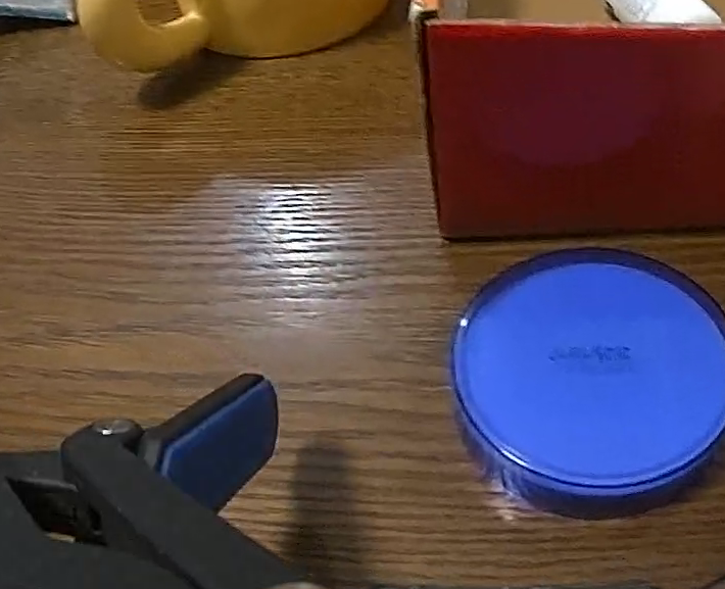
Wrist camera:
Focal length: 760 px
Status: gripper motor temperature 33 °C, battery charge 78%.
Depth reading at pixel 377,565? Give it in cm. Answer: 15.7
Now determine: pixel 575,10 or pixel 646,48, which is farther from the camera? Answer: pixel 575,10
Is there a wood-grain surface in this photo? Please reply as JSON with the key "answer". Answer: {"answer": "yes"}
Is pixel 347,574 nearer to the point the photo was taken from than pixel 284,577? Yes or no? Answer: no
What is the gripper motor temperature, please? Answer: 33 °C
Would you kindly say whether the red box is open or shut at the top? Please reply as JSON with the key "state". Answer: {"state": "open"}
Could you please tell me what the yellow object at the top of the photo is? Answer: It looks like a yellow ceramic mug or cup with a handle.
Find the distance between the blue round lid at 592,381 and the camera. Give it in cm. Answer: 16.1
